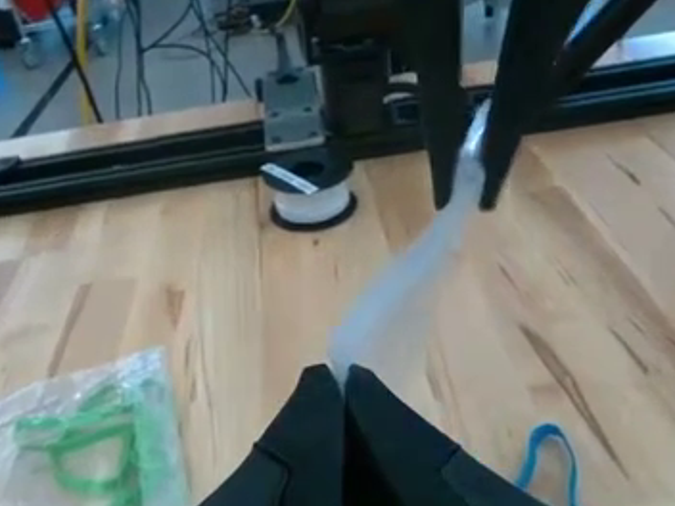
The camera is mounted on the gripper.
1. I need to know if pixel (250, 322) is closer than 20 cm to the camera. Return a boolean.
false
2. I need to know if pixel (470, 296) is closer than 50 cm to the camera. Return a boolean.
true
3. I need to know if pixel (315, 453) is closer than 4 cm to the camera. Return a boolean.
false
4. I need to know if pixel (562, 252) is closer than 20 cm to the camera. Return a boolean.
false
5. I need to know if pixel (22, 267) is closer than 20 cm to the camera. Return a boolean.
false
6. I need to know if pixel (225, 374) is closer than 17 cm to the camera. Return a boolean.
false
